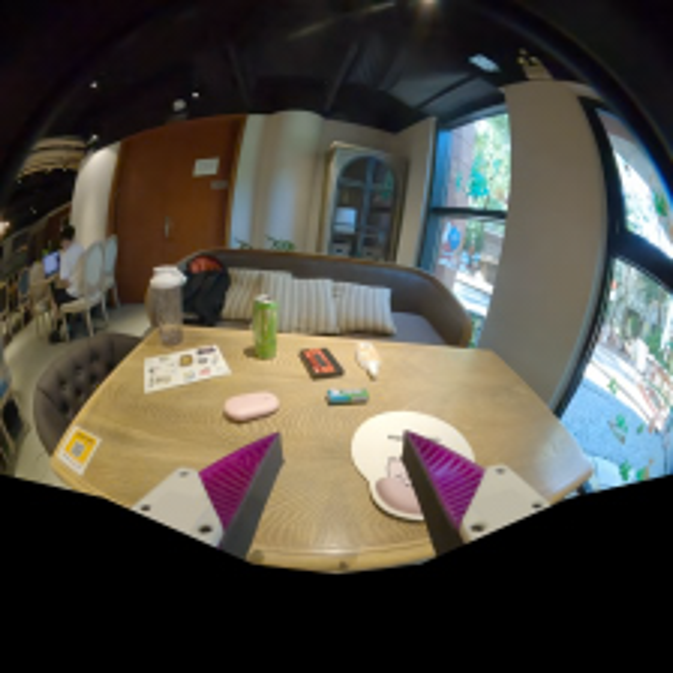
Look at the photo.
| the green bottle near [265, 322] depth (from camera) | 0.599 metres |
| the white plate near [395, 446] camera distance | 0.421 metres |
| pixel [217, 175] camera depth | 2.466 metres |
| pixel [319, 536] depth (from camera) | 0.259 metres |
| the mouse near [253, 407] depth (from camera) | 0.450 metres |
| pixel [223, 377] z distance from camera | 0.547 metres |
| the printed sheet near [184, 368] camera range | 0.550 metres |
